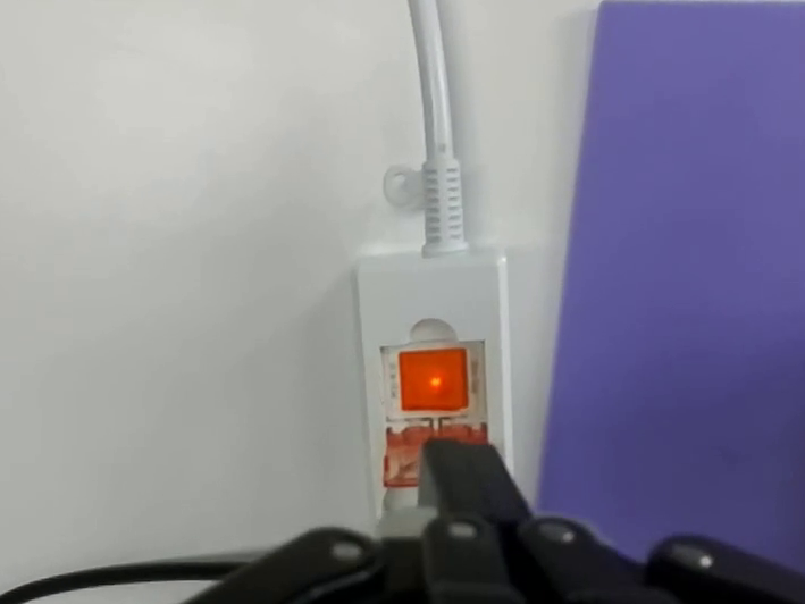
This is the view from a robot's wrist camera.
Input: Estimate the small square orange switch's real width, not how big it looks in the image.
Output: 0.8 inches
Input: Compute the depth of the small square orange switch in camera coordinates.
Output: 10.5 inches
